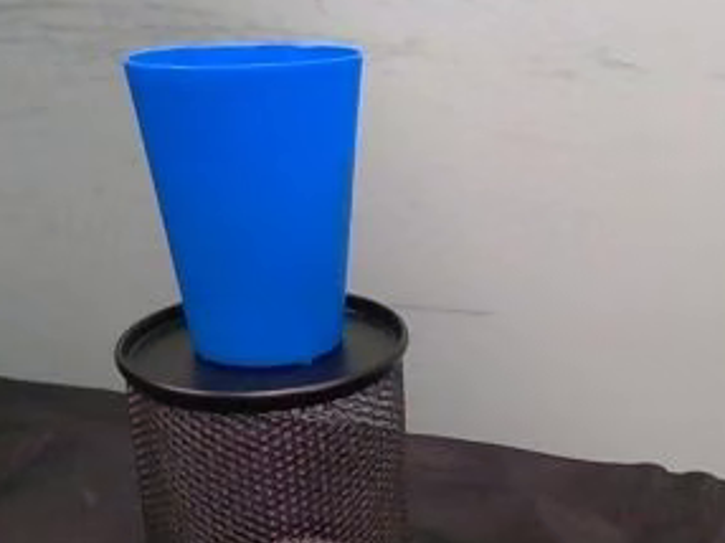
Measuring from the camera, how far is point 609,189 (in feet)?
2.240

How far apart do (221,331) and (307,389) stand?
35 millimetres

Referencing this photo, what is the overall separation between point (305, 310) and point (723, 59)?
1.503 ft

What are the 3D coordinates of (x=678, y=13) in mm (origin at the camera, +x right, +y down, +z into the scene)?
(200, -162, 636)

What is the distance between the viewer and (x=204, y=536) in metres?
0.274

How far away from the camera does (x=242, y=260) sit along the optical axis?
266 mm

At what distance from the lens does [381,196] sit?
0.744 meters

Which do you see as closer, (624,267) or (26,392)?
(26,392)

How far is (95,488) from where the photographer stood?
40.6cm

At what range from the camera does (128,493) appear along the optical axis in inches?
15.78

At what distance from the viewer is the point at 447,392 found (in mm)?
775

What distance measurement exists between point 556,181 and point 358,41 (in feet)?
0.549

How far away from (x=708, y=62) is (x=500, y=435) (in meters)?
0.314

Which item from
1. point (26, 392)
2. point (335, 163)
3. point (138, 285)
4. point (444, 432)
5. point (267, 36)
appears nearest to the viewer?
point (335, 163)

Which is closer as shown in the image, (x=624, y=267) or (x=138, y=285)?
(x=624, y=267)

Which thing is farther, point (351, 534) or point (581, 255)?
point (581, 255)

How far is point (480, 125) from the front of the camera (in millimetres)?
703

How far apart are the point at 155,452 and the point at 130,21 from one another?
0.561 meters

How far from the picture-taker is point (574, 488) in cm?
38.7

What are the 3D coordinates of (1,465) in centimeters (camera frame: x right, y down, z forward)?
(-15.1, 8.2, 42.7)

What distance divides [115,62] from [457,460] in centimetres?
49.7

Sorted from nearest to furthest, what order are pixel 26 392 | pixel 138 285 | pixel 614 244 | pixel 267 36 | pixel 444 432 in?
pixel 26 392
pixel 614 244
pixel 267 36
pixel 444 432
pixel 138 285

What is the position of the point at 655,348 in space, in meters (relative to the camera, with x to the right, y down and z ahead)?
(0.211, 0.056, 0.705)
